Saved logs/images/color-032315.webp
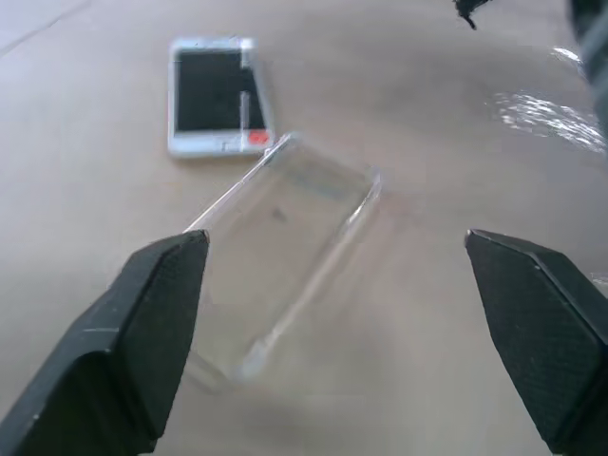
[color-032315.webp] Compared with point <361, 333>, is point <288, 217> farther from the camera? yes
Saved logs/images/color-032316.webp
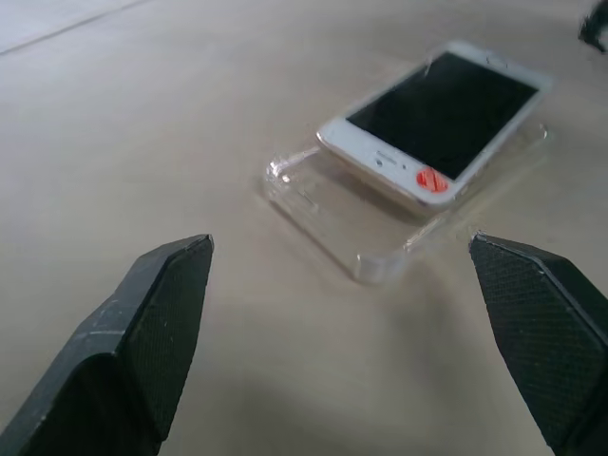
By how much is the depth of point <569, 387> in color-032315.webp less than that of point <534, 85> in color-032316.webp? 0.12 meters
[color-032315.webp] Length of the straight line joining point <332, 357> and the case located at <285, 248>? approx. 0.05 meters
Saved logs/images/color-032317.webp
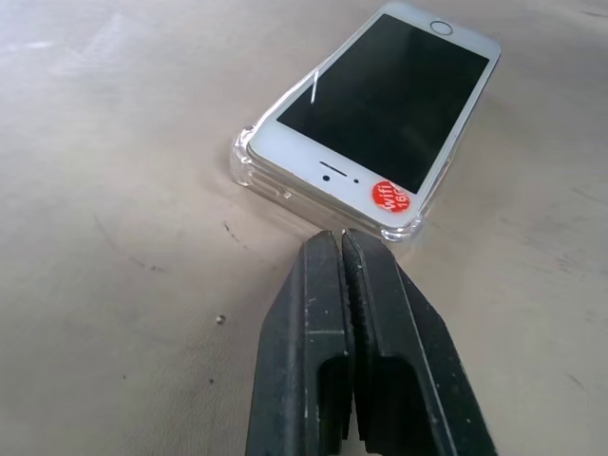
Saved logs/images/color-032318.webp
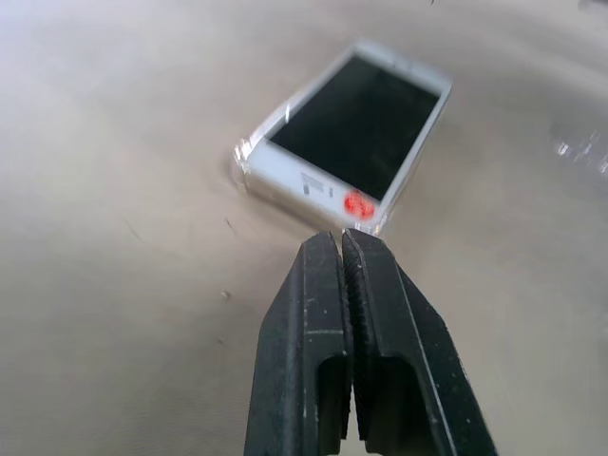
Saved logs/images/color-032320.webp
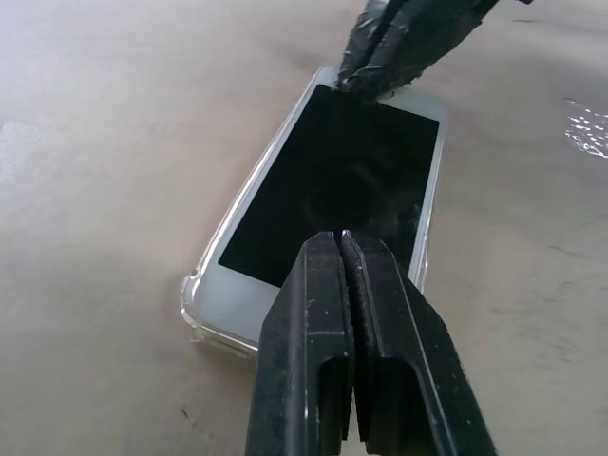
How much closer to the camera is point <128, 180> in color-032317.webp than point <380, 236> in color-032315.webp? 0.06 meters
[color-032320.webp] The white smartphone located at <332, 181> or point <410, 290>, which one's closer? point <410, 290>
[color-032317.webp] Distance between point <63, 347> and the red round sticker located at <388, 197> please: approx. 0.09 meters
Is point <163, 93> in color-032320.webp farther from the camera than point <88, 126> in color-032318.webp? yes
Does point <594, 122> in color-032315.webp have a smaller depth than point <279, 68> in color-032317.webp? no
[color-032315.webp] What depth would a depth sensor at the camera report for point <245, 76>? approx. 0.22 meters
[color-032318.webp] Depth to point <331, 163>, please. approx. 0.14 meters
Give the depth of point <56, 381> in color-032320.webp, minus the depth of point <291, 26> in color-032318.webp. -0.12 meters
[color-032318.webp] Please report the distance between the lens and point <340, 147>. approx. 0.14 meters
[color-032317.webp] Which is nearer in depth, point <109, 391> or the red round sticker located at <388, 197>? point <109, 391>
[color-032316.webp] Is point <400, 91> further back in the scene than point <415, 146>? yes
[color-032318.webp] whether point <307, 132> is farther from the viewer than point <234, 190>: yes
